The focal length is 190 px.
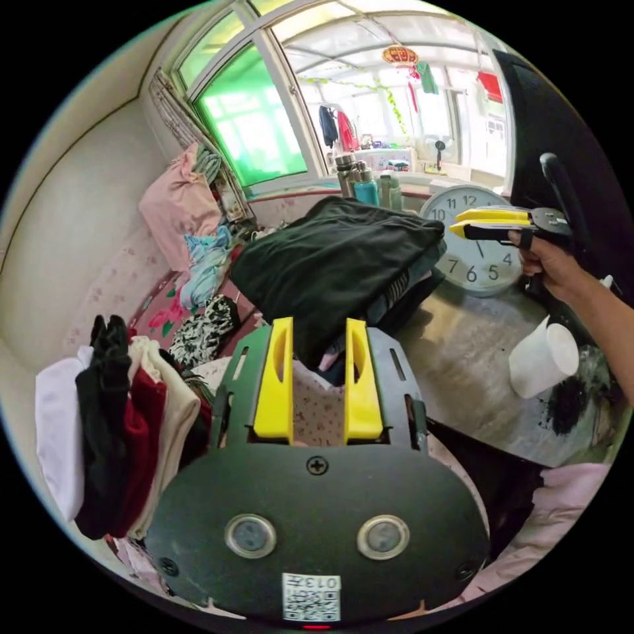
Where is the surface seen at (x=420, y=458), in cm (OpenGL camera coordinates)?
(3.2, -4.4, -4.5)

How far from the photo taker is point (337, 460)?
0.154 ft

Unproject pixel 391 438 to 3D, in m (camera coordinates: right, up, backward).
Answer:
(0.026, -0.043, -0.058)

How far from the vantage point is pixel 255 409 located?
0.223 ft

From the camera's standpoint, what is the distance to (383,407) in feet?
0.227

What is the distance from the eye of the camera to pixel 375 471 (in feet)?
0.142

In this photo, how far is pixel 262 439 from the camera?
6.0cm

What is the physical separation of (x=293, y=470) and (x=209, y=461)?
28 mm

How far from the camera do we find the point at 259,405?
0.229 feet

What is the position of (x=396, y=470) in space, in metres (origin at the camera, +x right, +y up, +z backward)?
(0.023, -0.045, -0.043)

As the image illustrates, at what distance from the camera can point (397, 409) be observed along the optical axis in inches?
2.70

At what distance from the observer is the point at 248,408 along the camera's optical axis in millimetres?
68

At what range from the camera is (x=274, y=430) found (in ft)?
0.201
